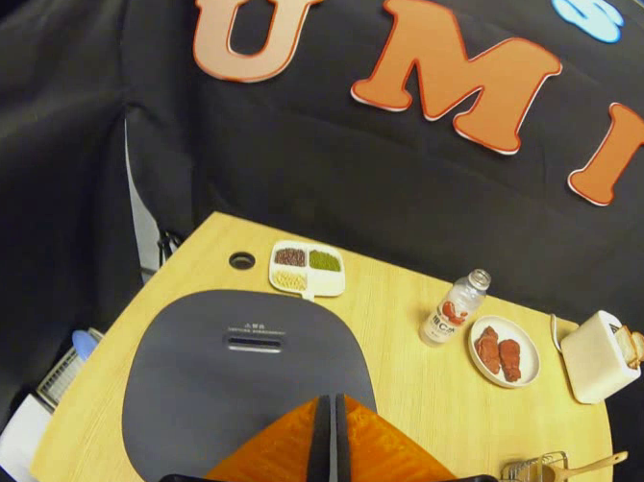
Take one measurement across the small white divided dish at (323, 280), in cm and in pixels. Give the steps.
Actual span ≈ 16.5 cm
Opposite edges: (269, 266), (344, 275)
Apparent span = √((344 - 269)² + (275 - 266)²) = 76 px
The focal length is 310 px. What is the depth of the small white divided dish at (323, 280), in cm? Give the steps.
Distance from the camera = focal length × actual span / apparent span = 310 × 16.5 / 76 = 67.3 cm
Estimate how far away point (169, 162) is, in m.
0.808
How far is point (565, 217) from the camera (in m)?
0.524
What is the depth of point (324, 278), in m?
0.655
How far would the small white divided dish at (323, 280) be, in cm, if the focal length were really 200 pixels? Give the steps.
Distance from the camera = focal length × actual span / apparent span = 200 × 16.5 / 76 = 43.4 cm
